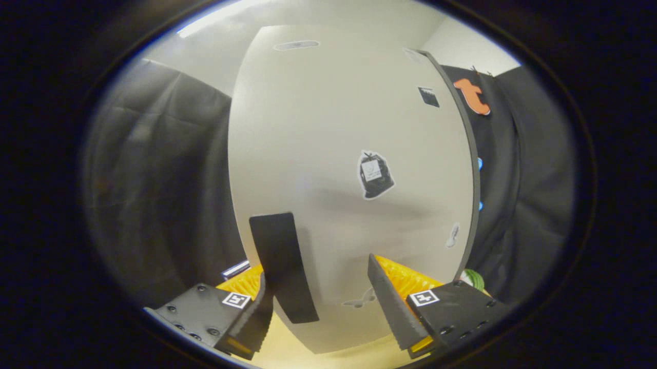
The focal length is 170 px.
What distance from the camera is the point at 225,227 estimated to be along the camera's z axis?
2.260ft

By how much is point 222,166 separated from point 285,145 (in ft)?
2.548

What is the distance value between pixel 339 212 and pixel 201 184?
0.732 m

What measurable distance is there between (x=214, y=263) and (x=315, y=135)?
0.810 metres

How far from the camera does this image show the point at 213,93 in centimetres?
56.2

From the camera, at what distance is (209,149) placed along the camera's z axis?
62.0cm

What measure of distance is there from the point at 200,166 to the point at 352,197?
0.753 meters

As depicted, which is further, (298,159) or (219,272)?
(219,272)

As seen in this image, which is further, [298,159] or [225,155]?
[225,155]

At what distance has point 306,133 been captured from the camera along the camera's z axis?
0.138 metres

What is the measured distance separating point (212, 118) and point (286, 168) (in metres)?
0.840

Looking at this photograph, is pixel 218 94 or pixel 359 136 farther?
pixel 218 94

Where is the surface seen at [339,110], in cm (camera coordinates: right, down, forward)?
(0.6, -8.8, 14.4)

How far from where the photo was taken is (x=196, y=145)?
21.13 inches

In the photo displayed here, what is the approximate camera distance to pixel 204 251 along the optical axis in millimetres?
527

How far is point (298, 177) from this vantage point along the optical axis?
0.453 feet

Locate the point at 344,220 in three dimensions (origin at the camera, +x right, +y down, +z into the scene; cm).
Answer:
(1.0, 3.0, 14.7)

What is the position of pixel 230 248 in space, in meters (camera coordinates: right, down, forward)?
(-0.519, 0.331, 0.687)

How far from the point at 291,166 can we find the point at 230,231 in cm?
79.5

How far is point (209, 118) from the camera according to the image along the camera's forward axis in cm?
58.6

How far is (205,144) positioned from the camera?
1.926 feet
